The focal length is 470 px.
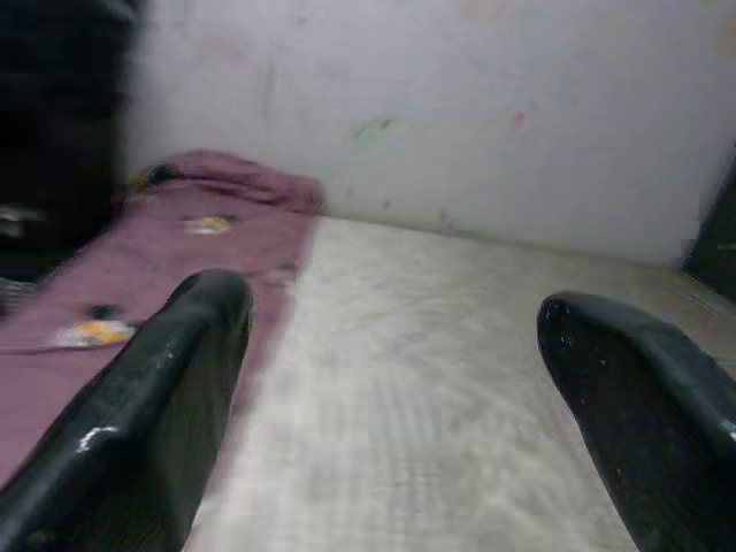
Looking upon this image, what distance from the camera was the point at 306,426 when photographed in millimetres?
641

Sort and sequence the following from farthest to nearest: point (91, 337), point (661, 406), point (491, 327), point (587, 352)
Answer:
point (491, 327) > point (91, 337) > point (587, 352) > point (661, 406)

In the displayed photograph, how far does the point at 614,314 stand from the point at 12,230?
1274 millimetres

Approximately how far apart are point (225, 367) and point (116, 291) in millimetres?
853

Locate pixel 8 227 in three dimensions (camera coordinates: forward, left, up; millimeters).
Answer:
(1029, 802, 111)

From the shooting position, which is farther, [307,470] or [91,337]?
[91,337]

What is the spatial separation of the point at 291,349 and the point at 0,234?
76.2cm

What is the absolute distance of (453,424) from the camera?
0.70m

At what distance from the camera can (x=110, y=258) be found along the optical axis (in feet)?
2.97

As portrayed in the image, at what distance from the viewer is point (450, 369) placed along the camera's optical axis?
81.9 centimetres

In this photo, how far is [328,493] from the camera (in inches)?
21.70

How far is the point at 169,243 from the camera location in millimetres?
990

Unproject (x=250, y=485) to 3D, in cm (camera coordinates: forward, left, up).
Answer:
(54.0, 14.1, -24.1)

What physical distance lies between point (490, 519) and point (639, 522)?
56.1 centimetres

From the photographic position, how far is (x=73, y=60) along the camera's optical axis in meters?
0.89

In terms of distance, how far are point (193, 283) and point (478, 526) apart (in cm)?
56.8

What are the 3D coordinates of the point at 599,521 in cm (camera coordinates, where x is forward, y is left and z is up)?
(58.8, -28.7, -30.8)

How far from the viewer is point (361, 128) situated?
4.331 ft

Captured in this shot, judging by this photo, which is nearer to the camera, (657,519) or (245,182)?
(657,519)

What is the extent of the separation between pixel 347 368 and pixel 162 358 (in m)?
0.72

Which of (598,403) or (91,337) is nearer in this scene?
(598,403)

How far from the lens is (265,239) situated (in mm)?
1087

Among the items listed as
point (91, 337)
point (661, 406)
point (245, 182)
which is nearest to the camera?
point (661, 406)
